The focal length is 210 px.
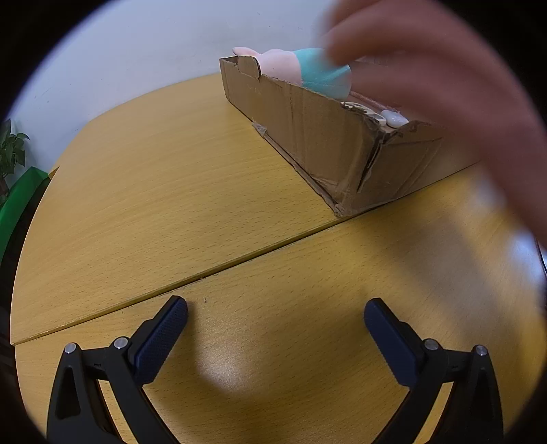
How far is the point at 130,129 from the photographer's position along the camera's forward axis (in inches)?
10.40

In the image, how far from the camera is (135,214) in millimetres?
151

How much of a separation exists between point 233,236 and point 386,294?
10.9 cm

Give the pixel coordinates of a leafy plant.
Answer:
[12, 150]

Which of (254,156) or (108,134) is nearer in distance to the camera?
(254,156)

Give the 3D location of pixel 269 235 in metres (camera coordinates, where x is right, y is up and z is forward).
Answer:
(-0.004, -0.001, 0.142)

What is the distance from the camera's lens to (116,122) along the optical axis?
30.8 centimetres

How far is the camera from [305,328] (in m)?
0.109

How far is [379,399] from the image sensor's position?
7.9 centimetres

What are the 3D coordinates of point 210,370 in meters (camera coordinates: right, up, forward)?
(-0.035, -0.075, 0.094)

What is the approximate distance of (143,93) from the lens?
0.469 metres

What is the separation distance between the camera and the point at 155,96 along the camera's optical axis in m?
0.401

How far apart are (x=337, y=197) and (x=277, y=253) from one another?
58 millimetres

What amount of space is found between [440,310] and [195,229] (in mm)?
187

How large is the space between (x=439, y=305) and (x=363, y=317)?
6.4cm

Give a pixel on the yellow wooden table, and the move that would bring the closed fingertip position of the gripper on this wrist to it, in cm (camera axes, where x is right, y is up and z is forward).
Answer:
[154, 191], offset (-11.1, 7.5, 3.6)

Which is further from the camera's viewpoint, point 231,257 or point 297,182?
point 297,182

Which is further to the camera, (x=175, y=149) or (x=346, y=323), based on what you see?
(x=175, y=149)

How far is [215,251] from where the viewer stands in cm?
13.4

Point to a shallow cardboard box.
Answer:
(307, 129)
